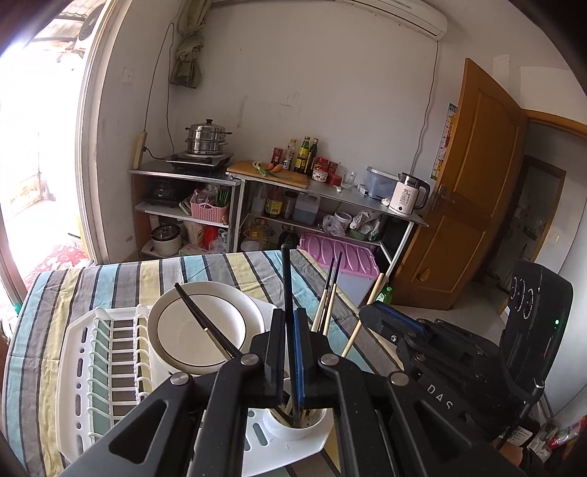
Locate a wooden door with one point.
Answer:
(469,205)

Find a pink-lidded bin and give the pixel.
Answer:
(354, 259)

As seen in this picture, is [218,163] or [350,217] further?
[350,217]

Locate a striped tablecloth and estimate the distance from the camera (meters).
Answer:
[109, 275], 0.363 meters

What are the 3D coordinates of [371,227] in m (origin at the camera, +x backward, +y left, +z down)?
(-1.542, -0.578, -0.210)

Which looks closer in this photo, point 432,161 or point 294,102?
point 294,102

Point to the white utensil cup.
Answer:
(299, 427)

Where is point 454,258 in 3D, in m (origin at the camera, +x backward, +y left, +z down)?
(-1.417, -1.263, 0.012)

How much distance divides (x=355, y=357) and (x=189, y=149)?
4.485ft

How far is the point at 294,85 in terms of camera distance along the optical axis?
1.208m

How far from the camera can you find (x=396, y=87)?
3.690ft

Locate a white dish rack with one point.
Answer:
[84, 367]

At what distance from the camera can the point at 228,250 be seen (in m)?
1.368

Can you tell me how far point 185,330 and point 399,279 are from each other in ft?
5.089

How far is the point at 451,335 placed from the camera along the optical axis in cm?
14.2

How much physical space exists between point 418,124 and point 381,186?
627mm

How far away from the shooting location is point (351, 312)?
45.6 cm

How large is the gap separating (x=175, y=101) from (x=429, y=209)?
1916mm

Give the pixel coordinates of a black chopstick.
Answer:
(286, 278)

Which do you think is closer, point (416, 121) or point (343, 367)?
point (343, 367)

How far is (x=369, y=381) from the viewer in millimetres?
71

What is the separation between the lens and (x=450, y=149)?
3.293 ft

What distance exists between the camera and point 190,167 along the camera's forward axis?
1099 millimetres
